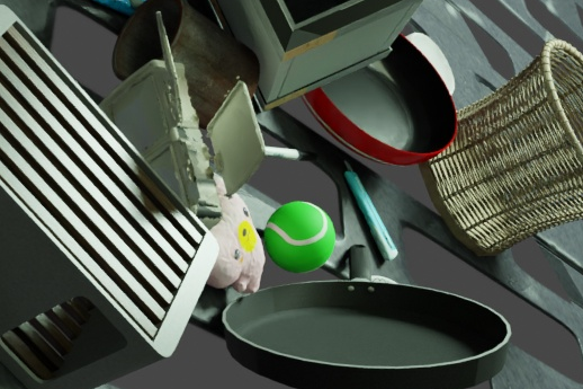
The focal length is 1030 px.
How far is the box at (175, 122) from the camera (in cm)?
79.4
